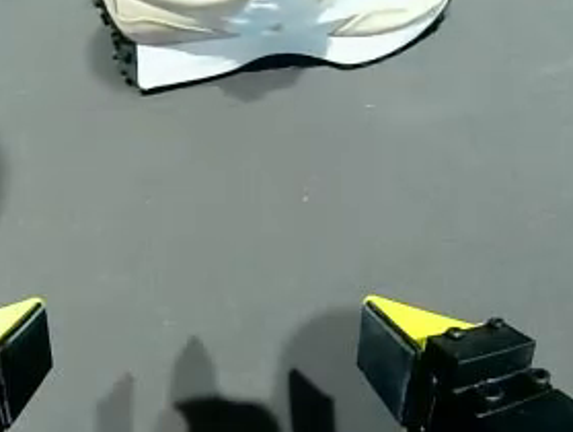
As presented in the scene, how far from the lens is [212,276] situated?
250mm

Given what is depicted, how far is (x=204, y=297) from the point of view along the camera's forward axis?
24.5 cm

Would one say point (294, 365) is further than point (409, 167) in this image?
No

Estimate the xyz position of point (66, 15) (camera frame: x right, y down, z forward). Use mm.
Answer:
(-202, -186, 337)

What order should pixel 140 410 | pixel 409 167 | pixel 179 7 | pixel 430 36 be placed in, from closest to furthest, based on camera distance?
1. pixel 140 410
2. pixel 179 7
3. pixel 409 167
4. pixel 430 36

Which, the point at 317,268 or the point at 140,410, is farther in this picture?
the point at 317,268

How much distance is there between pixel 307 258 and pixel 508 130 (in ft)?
0.604

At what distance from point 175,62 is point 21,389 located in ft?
0.825

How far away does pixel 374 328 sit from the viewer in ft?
0.371

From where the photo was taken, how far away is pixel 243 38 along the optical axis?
282mm

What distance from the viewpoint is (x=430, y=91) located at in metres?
0.309

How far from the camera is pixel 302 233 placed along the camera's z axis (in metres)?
0.263

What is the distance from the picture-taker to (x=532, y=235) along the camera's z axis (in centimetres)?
26.6

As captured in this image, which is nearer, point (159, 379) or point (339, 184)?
point (159, 379)

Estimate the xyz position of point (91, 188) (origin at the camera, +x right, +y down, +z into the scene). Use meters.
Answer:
(-0.129, -0.017, 0.269)

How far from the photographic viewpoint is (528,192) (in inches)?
10.95

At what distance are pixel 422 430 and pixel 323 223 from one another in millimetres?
186

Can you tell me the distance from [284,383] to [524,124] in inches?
10.01

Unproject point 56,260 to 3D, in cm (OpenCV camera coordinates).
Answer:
(-14.3, 3.2, 24.8)

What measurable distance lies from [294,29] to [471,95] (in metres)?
0.147

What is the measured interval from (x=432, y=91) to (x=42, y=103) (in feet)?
1.002

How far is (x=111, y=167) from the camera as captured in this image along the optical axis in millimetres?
275

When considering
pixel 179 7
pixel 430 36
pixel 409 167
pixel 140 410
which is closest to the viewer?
pixel 140 410
